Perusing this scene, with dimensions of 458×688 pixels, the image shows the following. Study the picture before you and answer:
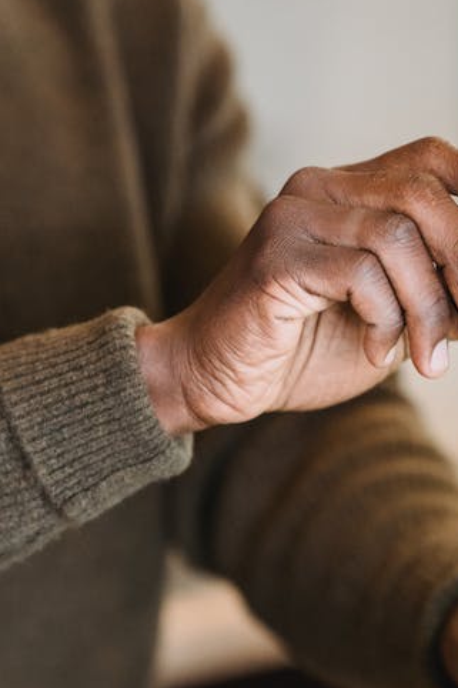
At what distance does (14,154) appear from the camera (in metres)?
1.07

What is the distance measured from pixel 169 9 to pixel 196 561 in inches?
14.5

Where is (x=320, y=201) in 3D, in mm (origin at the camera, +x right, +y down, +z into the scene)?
(34, -52, 635)

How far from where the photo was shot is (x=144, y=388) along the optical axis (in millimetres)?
684

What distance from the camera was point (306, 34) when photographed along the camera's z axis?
90.7 inches

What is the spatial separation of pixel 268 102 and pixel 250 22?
0.13 m

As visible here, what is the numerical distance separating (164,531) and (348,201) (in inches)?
22.1

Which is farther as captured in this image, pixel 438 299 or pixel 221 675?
pixel 221 675

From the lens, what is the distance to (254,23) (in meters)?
2.38

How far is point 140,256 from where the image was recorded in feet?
3.51

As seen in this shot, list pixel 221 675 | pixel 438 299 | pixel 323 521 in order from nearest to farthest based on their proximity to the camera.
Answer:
pixel 438 299, pixel 323 521, pixel 221 675

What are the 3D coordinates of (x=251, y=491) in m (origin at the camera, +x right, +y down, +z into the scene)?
(0.01, 0.09, 1.05)

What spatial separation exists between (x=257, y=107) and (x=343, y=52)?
0.15 m

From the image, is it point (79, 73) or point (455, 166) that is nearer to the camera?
point (455, 166)

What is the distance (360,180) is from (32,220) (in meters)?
0.46

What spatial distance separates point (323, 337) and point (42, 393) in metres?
0.12

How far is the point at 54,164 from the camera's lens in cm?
108

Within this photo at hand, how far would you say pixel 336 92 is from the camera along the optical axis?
2229 millimetres

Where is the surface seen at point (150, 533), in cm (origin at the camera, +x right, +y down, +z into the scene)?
(-5, 12, 113)

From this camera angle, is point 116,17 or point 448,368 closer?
point 448,368

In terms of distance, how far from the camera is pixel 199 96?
1186 mm

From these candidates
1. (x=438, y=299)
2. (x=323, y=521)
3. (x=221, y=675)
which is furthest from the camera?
(x=221, y=675)

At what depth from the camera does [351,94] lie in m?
2.21
